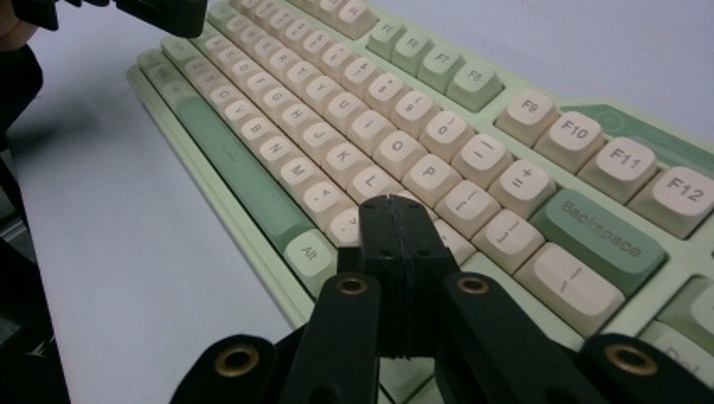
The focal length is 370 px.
Is the spot at pixel 620,313 farther from the camera than the spot at pixel 204,322? True or false?
Answer:
false
Depth check: which is nearer the camera, the spot at pixel 539,243 or the spot at pixel 164,318? Use a full sentence.
Answer:
Of the spot at pixel 539,243 and the spot at pixel 164,318, nearest the camera position is the spot at pixel 539,243.
Am I right that the spot at pixel 527,293 is closer to the camera than the spot at pixel 425,165, or not? True or false?
Answer:
true
